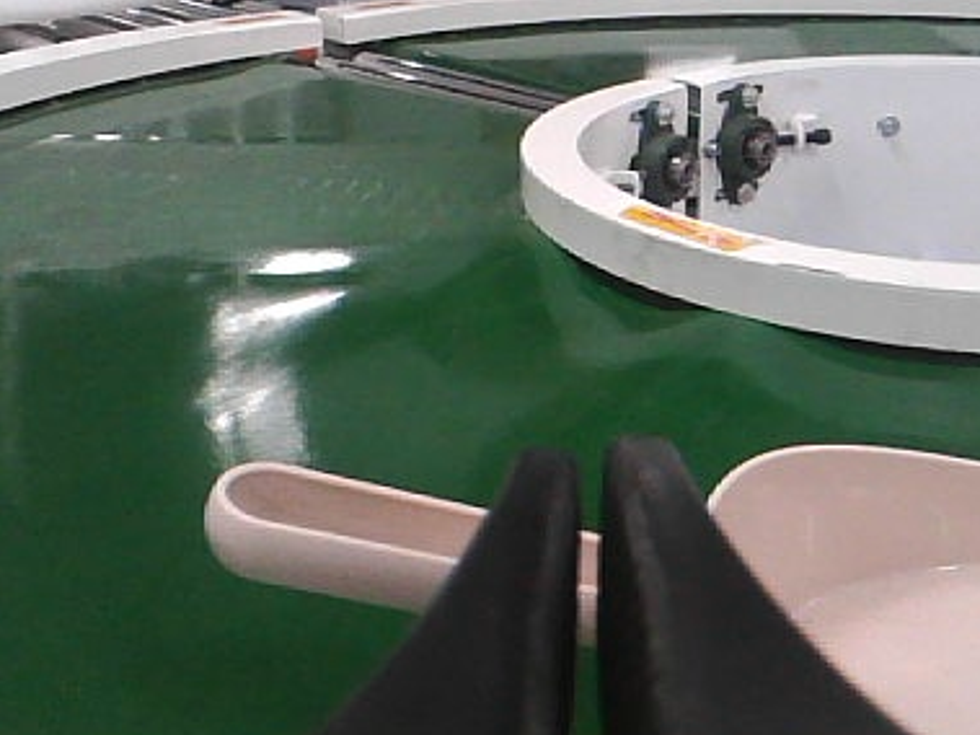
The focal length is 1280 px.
the dustpan near x=955, y=604 depth estimate:
0.421 m
Image-frame vertical shift to point the gripper at the dustpan near x=955, y=604:
down
lateral correction for the dustpan near x=955, y=604:
right
